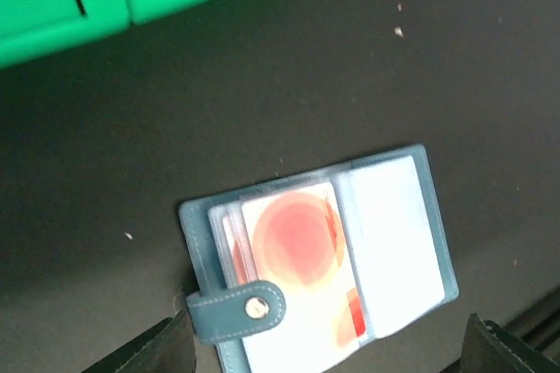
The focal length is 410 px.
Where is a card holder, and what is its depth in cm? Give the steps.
Location: (319, 262)
Edges: (293, 175), (340, 361)
Size in the image = √((340 − 293)² + (361 − 175)²) = 192 px
True size ≈ 10.1 cm
Depth = focal length × true size / size in the image = 410 × 10.1 / 192 = 21.6 cm
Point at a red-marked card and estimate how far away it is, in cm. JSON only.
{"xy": [294, 227], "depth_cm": 20.5}
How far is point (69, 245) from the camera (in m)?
0.162
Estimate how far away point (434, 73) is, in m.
0.286
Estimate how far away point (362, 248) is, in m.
0.230
